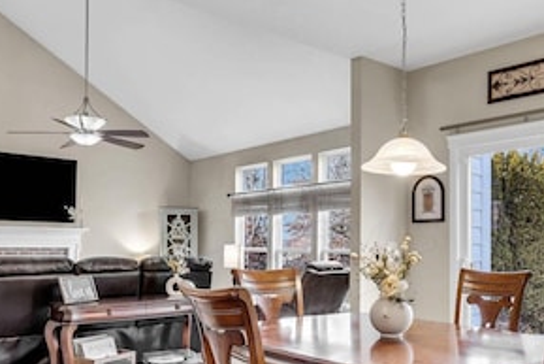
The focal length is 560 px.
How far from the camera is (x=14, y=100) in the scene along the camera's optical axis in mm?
8456

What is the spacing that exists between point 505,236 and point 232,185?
19.1ft

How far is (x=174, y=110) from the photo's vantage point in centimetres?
907

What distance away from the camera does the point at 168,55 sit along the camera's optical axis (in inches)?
302

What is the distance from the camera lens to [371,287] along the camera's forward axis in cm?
453

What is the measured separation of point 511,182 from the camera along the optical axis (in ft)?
13.7

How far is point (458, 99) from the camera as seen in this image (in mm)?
4456

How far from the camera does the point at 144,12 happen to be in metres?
7.08

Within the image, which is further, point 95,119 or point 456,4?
point 95,119

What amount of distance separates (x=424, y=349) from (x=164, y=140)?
8.34m

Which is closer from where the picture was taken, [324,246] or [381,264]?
[381,264]

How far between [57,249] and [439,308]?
6109 mm

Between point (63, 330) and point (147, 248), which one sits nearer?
point (63, 330)

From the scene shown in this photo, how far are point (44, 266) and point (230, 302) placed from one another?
3270 mm

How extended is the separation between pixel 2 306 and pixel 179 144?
5.80 metres

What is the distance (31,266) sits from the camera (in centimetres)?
457

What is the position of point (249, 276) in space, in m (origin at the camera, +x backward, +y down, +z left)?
(-3.19, 0.55, 0.12)

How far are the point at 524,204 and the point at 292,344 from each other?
2.61 meters

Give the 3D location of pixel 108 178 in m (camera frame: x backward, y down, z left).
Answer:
(-9.31, -0.02, 2.59)

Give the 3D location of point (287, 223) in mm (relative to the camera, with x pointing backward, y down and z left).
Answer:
(-8439, 648, -255)

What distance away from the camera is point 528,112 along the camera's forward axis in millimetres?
3957

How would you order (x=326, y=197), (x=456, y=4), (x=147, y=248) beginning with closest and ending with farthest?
1. (x=456, y=4)
2. (x=326, y=197)
3. (x=147, y=248)

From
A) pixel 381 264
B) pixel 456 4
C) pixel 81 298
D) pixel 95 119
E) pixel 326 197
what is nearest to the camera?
pixel 381 264
